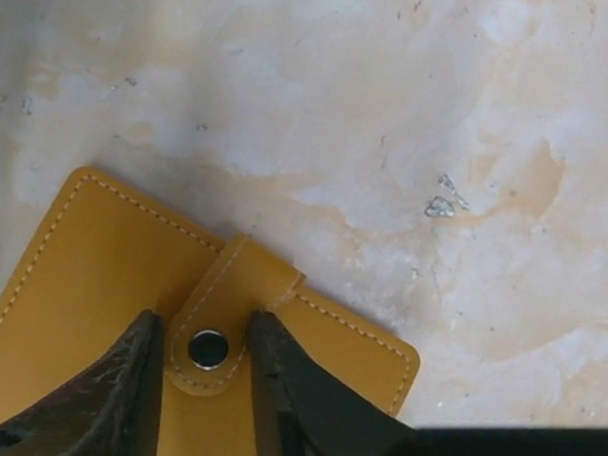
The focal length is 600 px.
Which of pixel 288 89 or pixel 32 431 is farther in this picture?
pixel 288 89

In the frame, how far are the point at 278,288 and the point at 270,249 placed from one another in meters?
0.013

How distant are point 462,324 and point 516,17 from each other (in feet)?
0.275

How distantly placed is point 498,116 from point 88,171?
11.1 cm

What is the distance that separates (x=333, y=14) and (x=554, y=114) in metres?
0.066

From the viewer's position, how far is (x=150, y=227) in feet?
0.506

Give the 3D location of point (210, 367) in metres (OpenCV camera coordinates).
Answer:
(-0.024, 0.036, 0.151)

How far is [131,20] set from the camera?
0.153 meters

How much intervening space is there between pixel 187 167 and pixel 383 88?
0.056m

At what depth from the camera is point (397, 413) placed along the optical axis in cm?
17.1

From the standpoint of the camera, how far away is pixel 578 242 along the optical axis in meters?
0.177

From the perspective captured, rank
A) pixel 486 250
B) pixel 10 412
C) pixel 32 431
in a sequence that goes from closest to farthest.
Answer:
pixel 32 431 → pixel 10 412 → pixel 486 250

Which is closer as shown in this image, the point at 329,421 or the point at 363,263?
the point at 329,421

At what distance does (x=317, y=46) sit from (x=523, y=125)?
6.0 cm

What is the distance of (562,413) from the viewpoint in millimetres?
182

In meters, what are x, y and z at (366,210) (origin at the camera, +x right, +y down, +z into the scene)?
(0.016, -0.005, 0.168)

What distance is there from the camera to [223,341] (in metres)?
0.150

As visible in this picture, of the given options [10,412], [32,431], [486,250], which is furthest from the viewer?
[486,250]

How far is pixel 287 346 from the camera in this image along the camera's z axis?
0.116m

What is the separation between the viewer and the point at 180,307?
15.3 cm

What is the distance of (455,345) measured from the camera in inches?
6.90

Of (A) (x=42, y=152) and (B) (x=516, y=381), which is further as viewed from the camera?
(B) (x=516, y=381)

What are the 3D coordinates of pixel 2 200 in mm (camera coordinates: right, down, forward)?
(-81, -7, 153)
